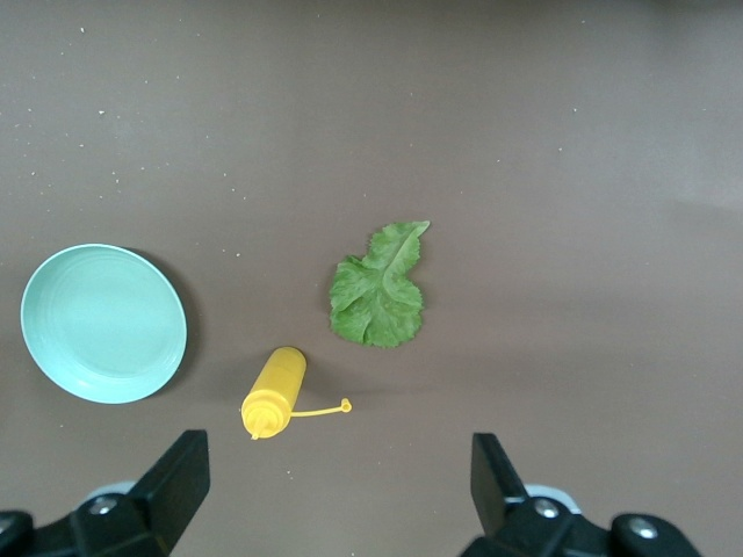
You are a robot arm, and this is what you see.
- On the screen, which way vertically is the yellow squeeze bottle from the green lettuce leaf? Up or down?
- down
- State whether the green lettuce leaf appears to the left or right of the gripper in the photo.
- right
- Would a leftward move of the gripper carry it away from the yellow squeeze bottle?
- no
